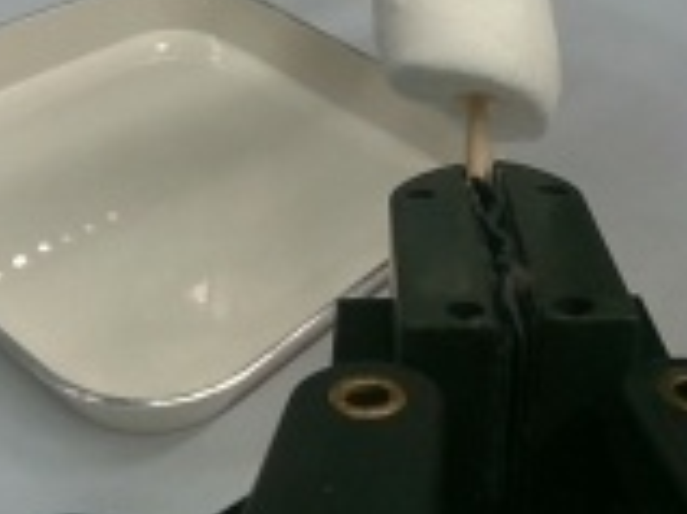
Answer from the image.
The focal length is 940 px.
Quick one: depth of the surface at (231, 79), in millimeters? I'd estimate 311 millimeters.
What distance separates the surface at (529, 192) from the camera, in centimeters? The surface at (529, 192) sits about 10.0 centimeters away.
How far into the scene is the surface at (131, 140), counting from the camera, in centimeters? Roughly 28.1 centimeters from the viewpoint.
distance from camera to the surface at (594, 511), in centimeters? The depth is 7.9 centimeters.
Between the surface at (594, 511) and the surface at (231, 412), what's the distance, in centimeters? Around 14.5 centimeters, point to point.
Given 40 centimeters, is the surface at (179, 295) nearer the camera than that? yes
